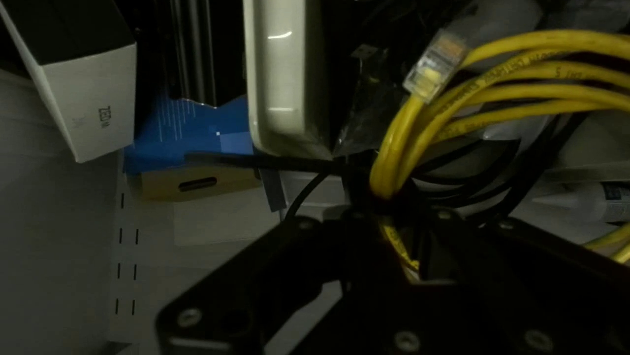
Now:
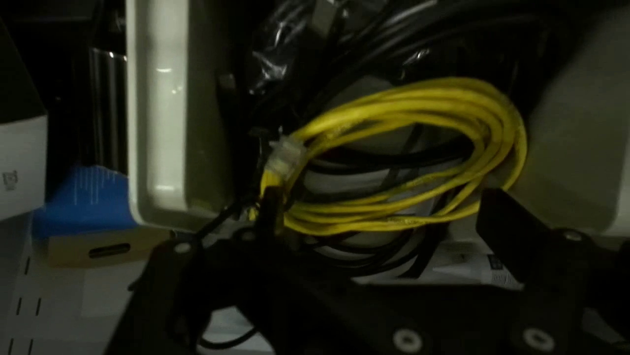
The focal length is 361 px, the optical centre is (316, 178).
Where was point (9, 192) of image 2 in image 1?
[104, 128]
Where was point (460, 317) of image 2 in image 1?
on the gripper
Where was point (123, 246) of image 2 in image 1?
[210, 180]
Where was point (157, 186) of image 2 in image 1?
[274, 108]
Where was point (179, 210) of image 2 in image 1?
[295, 133]
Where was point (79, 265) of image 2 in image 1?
[171, 198]
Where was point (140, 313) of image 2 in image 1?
on the gripper
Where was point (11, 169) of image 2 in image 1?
[105, 104]
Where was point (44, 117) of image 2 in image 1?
[133, 46]
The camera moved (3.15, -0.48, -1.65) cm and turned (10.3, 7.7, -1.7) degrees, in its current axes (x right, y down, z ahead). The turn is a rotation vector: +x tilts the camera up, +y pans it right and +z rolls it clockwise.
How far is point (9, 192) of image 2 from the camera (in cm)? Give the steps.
In image 1: (104, 128)
Lens distortion: small
Without the rotation = (104, 128) rotated by (-10.3, -7.7, 1.7) degrees = (36, 184)
Parallax in x = 36 − 9 = 27 px
Pixels from centre = 36 − 316 = -280 px
Depth = (focal length × move right − pixels from centre × move ahead) / parallax = (361 × 3.15 − (-280) × (-1.65)) / 27 = (1137.15 − 462) / 27 = 675.15 / 27 = 25.0 cm
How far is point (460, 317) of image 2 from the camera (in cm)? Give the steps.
In image 1: it moves with the camera, so can't triangulate
Depth by eye ≈ 8.3 cm
